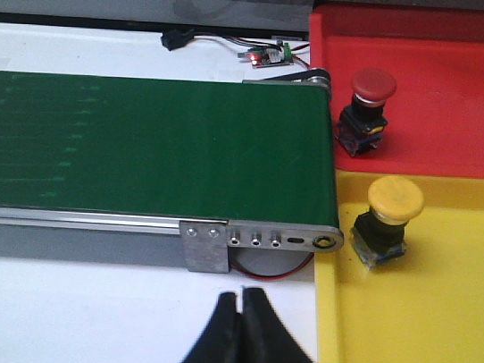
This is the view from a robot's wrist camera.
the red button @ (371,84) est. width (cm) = 3.7
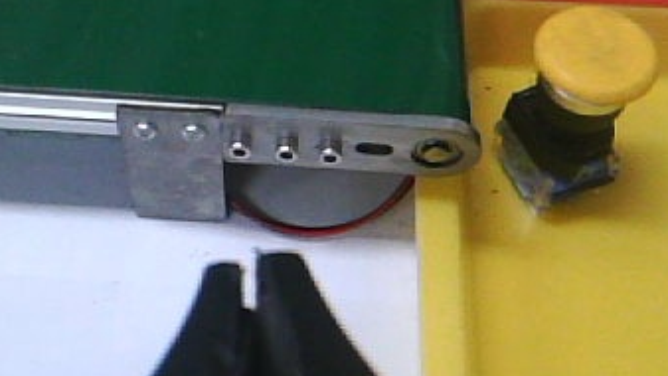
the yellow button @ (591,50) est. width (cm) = 3.6
